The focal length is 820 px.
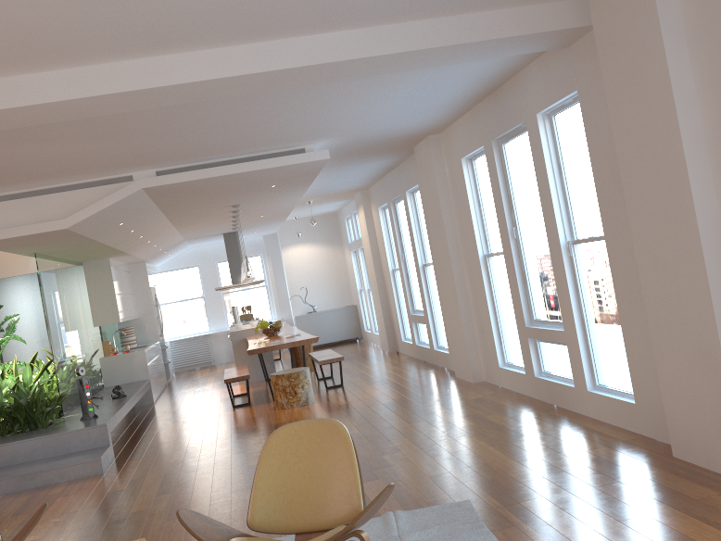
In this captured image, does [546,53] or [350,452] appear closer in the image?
[350,452]

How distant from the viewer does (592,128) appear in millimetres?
5390

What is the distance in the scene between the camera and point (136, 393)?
416 inches

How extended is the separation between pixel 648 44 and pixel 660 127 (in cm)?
44

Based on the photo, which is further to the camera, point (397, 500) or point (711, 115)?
point (397, 500)

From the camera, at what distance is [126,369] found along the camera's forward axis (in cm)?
1224

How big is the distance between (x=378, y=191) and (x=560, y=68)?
7064 mm

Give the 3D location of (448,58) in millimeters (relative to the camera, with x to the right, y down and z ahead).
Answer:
(555, -1345, 5215)

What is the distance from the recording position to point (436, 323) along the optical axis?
10.9 metres

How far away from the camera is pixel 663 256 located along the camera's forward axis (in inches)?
180

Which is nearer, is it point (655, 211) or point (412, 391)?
point (655, 211)

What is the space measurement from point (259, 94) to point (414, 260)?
5815 millimetres

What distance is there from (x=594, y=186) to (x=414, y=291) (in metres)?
6.14

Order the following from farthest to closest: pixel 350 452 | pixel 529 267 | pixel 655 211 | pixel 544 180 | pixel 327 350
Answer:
pixel 327 350 > pixel 529 267 > pixel 544 180 > pixel 655 211 > pixel 350 452

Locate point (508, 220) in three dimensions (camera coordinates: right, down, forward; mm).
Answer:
(1310, -449, 7311)

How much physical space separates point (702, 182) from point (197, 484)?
4221mm

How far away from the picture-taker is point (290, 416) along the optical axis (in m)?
8.81

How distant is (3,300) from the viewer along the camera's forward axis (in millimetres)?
12629

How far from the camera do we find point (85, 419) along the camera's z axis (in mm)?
8620

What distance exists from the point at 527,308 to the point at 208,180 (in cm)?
324

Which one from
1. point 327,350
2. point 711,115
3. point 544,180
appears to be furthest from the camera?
point 327,350

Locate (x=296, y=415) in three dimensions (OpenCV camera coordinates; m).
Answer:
(-0.69, 1.55, 8.81)

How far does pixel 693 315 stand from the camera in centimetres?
438
